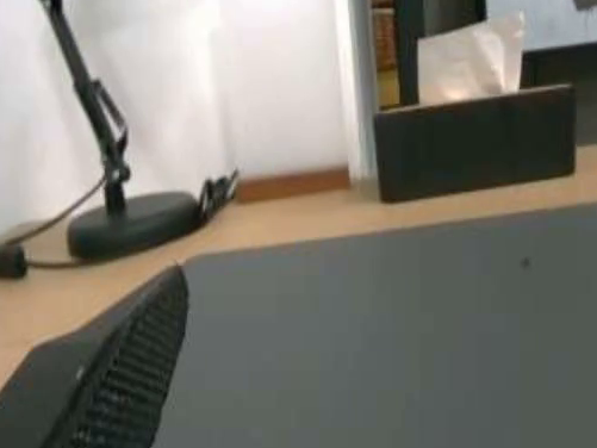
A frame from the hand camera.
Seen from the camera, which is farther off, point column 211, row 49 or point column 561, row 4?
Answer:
point column 561, row 4
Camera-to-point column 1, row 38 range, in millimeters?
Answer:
858
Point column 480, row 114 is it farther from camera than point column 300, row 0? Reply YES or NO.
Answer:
NO
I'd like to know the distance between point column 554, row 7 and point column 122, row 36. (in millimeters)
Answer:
2015
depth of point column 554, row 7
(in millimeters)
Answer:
2293
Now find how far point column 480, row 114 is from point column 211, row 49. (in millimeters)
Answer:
381
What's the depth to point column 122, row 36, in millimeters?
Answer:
840
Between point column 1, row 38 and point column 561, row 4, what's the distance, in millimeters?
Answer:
2144
